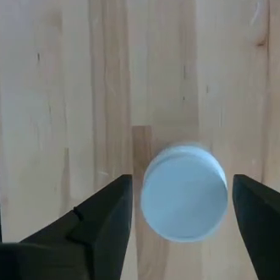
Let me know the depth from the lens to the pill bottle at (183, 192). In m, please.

Depth: 0.102 metres.

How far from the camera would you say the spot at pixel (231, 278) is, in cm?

It's about 17.5 centimetres away.

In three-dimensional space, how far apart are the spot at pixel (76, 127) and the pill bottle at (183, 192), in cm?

About 10.7 centimetres apart.

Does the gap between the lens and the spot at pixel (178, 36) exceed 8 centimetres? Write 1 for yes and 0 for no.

1

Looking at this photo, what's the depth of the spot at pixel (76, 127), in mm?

It's about 188 millimetres away.

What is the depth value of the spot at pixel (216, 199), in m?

That's 0.099 metres.

